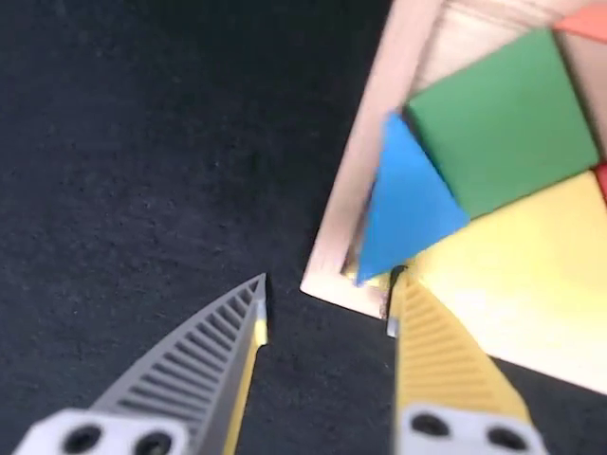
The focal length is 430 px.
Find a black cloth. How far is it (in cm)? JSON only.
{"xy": [174, 130], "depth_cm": 12.4}
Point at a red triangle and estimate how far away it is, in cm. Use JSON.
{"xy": [586, 23], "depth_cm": 9.7}
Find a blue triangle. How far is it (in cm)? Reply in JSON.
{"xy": [413, 210], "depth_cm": 11.3}
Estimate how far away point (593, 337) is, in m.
0.121
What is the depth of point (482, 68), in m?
0.103
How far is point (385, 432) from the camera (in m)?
0.149
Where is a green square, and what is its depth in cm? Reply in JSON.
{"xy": [500, 125], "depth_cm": 10.7}
